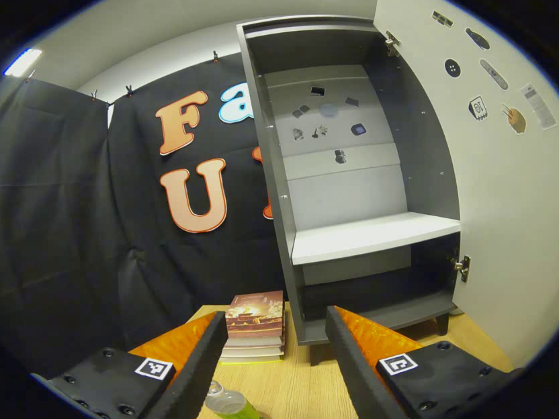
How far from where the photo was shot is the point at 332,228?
1.755ft

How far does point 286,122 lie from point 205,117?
16.55 inches

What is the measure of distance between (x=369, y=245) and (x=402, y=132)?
41.4 centimetres

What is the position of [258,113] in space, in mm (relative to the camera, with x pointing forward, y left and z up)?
(330, 35, 186)

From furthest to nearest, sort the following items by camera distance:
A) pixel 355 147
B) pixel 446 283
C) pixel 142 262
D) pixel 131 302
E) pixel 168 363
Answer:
pixel 142 262 > pixel 131 302 > pixel 355 147 > pixel 446 283 > pixel 168 363

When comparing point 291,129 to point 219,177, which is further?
point 219,177

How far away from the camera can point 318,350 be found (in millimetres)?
436

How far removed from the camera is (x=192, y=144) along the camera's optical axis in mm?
808

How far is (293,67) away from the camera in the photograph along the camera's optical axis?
59.8 centimetres

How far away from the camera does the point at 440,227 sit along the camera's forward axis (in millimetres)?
314

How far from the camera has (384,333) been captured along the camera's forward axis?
0.304 ft

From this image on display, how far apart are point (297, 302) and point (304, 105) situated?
2.057 feet

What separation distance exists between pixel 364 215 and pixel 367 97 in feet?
1.467

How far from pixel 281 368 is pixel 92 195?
1029mm

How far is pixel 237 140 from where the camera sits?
783mm

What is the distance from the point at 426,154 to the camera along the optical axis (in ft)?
1.342

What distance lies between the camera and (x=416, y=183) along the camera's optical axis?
0.487 m

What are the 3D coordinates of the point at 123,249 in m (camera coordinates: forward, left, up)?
(0.764, 0.701, -0.200)

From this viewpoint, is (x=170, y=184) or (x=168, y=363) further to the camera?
(x=170, y=184)

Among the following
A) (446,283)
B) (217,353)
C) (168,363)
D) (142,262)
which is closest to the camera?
(168,363)

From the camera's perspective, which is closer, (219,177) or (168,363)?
(168,363)

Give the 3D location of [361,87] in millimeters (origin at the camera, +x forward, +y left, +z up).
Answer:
(582, -281, 472)

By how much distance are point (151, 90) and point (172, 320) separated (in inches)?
55.78
